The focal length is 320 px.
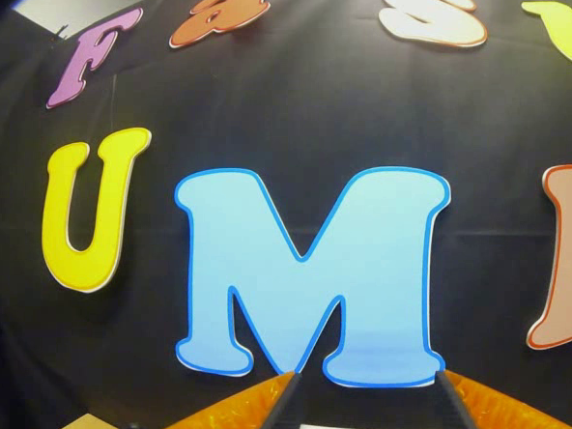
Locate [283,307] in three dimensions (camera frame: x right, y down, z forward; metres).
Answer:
(-0.006, 0.117, 0.331)

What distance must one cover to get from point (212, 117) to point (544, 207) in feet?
1.533

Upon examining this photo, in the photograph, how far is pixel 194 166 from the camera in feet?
1.335

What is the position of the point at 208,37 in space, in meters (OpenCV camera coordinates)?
(-0.168, -0.365, 0.464)

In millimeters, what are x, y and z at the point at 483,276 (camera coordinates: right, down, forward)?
(223, 79, 291)

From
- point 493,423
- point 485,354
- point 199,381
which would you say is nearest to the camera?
point 493,423

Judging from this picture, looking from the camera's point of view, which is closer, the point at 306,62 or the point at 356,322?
the point at 356,322

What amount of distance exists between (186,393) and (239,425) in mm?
391

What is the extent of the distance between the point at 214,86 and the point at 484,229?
440 millimetres

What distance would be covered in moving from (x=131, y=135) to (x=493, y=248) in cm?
56.0

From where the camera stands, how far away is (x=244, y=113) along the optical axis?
0.402m

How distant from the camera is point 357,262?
1.038 ft

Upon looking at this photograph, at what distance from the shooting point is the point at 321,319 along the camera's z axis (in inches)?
12.42

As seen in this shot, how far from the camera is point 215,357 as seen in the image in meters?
0.352

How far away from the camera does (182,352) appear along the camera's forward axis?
37.0cm

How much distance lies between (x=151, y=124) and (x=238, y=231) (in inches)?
10.59

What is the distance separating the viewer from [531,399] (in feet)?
0.819

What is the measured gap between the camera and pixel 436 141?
0.329 m

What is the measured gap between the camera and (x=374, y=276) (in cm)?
30.9

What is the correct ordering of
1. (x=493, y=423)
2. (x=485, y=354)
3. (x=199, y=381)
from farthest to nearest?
(x=199, y=381)
(x=485, y=354)
(x=493, y=423)

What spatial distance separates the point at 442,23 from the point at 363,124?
0.888 feet

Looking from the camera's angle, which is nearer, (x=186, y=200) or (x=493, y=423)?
(x=493, y=423)
